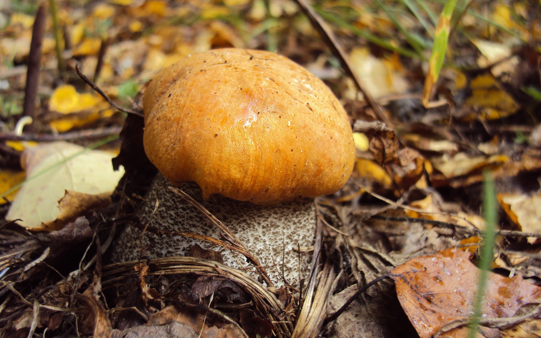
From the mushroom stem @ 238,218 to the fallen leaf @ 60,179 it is 8 centimetres.
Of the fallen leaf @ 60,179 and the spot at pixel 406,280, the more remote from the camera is the fallen leaf @ 60,179.
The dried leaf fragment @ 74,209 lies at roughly 14 centimetres from the camera.
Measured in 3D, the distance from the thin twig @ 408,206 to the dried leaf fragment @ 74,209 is 13 centimetres.
